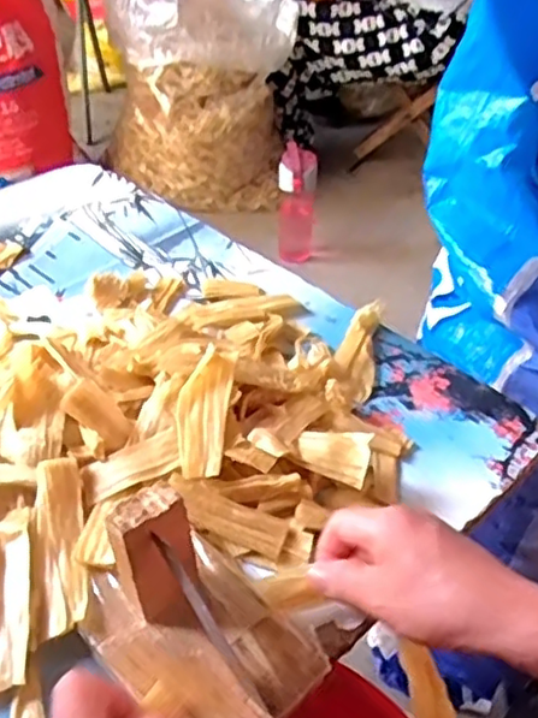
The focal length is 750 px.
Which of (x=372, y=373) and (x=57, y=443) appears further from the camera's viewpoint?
(x=372, y=373)

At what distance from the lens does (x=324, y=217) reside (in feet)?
5.781

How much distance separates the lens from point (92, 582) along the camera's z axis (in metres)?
0.401

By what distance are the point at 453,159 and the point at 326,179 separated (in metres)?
1.164

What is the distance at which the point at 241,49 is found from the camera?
1.428m

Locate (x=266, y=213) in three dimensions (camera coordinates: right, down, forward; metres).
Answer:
(-0.006, -0.307, 1.625)

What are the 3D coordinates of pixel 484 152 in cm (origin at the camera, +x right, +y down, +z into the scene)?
(16.3, -15.6, 58.9)

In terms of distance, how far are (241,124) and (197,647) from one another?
1249mm

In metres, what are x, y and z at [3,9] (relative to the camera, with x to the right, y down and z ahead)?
(-0.439, -0.575, 1.271)

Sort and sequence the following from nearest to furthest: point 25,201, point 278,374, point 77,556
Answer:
point 77,556 → point 278,374 → point 25,201

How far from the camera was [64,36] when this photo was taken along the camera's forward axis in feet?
6.345

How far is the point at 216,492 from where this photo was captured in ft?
1.476

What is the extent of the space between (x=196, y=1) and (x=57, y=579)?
1.220 metres

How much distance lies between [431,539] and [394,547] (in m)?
0.019

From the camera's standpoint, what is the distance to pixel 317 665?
380mm

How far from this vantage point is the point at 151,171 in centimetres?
155.2

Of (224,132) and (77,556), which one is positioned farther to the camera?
(224,132)

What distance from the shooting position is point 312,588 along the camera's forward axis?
0.412m

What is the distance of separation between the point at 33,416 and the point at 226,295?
0.718ft

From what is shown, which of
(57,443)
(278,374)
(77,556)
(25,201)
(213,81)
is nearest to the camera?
(77,556)

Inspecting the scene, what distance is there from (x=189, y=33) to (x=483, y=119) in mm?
967

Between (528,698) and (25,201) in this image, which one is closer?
(528,698)

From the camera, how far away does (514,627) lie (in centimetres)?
33.5
